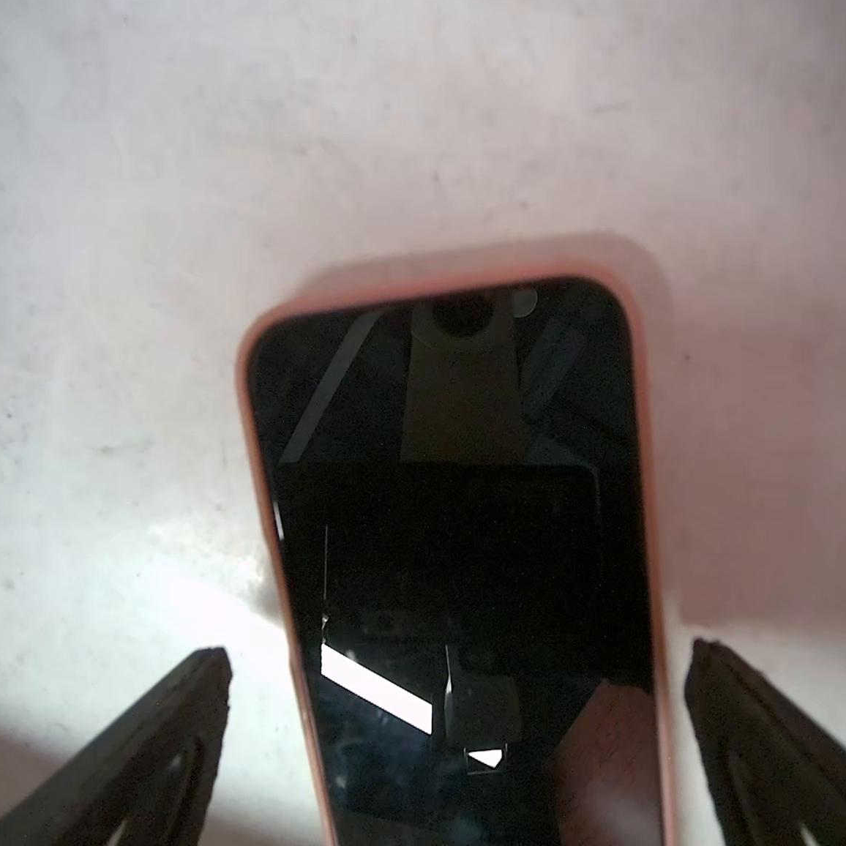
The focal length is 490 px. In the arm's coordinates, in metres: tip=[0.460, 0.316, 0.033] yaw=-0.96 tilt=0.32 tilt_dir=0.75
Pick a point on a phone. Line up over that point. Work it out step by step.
Phone: at (457, 500)
Going straight down, the gripper lands at: (456, 652)
Gap right in the image ~ 0.000 m
Gap up in the image ~ 0.032 m
Image right, in the arm's axes = (cos(yaw), sin(yaw)) = (cos(-0.96), sin(-0.96)) = (0.574, -0.819)
Image up, in the arm's axes = (-sin(yaw), cos(yaw)) = (0.819, 0.574)
Move = gap right * image right + gap up * image up = 0.000 * (0.574, -0.819) + 0.032 * (0.819, 0.574) = (0.026, 0.018) m
Target = tip + move = (0.460, 0.316) + (0.026, 0.018) = (0.486, 0.334) m
Length of the move = sqrt(0.026**2 + 0.018**2) = 0.032 m
Lined up already (within 0.02 m)? 0.032 >= 0.02, so no
